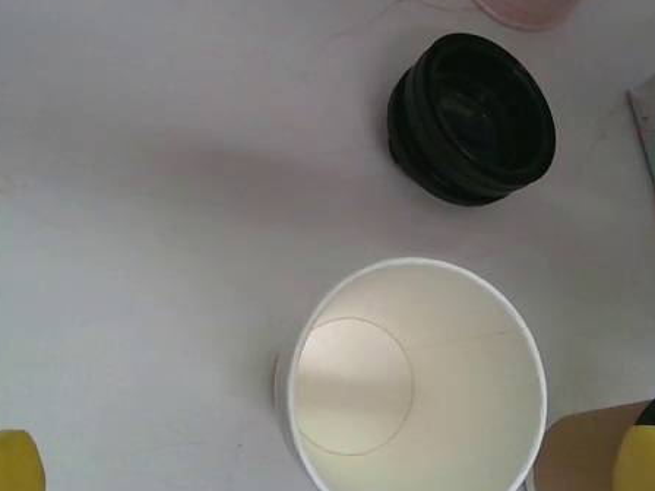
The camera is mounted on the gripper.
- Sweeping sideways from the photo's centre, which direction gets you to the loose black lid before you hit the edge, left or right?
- Right
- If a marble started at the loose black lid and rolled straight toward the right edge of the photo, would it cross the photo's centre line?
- No
